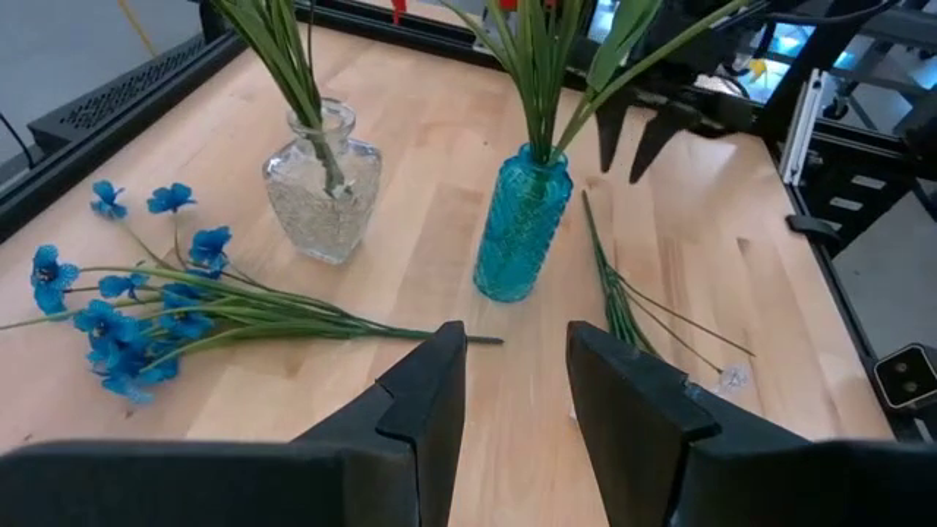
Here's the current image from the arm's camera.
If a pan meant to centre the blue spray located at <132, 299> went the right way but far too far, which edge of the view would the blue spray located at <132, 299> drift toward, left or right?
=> Right.
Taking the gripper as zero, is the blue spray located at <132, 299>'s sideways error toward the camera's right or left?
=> Left.
